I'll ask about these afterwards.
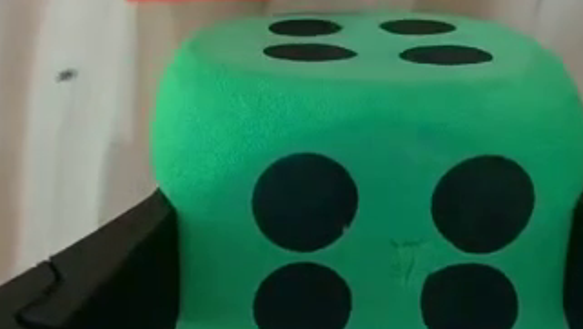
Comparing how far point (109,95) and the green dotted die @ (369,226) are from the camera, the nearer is the green dotted die @ (369,226).
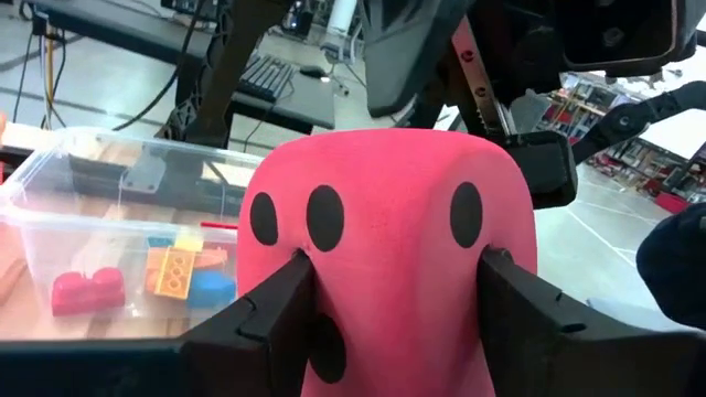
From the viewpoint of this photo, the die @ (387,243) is 8 centimeters away.
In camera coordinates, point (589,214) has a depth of 419 centimeters.
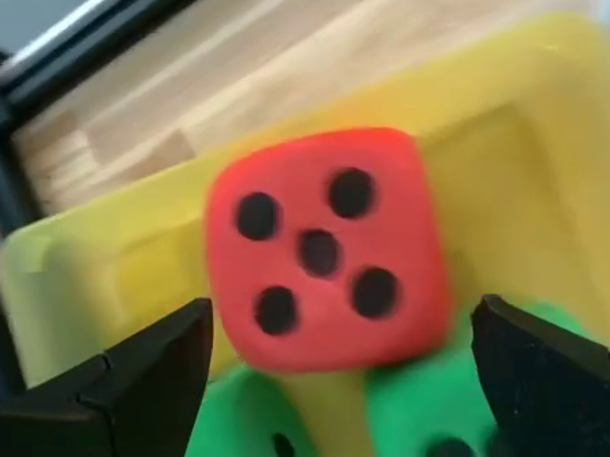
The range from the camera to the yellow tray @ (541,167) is 21 centimeters.
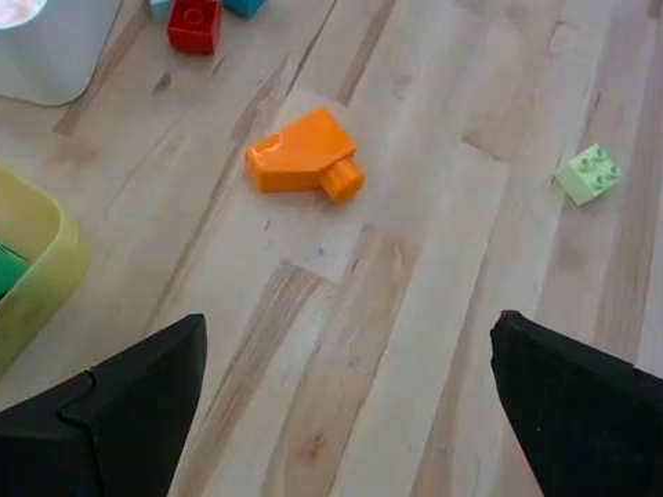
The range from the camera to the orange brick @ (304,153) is 29 centimeters.
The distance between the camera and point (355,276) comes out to 30 centimeters.
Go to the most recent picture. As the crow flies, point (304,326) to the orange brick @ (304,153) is 11 centimeters.
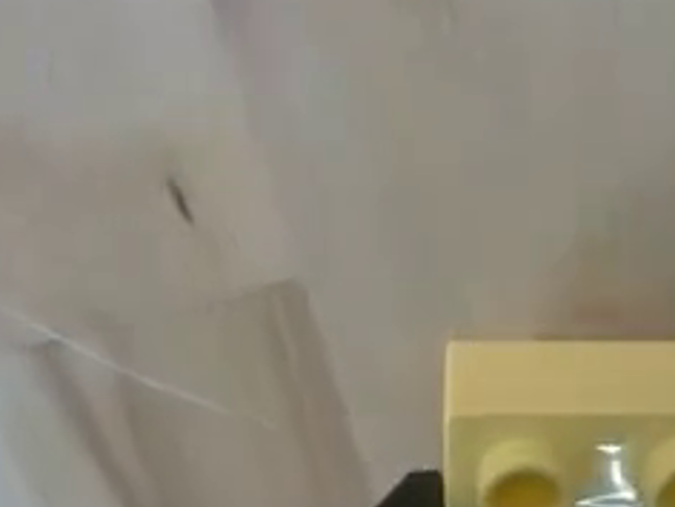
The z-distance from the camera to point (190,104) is 11 centimeters.
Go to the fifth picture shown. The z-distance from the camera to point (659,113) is 11 centimeters.
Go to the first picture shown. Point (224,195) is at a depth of 9 centimeters.
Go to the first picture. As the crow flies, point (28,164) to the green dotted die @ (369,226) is 15 centimeters.
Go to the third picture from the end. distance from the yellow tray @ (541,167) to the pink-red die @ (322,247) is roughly 12 centimeters
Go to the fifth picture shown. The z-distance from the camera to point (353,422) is 12 centimeters.
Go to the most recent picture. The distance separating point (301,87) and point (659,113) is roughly 4 centimeters.
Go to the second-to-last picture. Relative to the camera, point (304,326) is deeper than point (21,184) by 5 centimeters.
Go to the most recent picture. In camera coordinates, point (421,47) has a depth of 11 centimeters.
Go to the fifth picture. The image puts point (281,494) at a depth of 12 centimeters.
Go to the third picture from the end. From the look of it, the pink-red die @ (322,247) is 15 centimeters from the camera.
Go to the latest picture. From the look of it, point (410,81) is 11 centimeters from the camera.
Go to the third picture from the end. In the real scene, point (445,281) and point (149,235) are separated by 17 centimeters, point to point.
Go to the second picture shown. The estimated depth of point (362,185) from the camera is 8 centimeters.
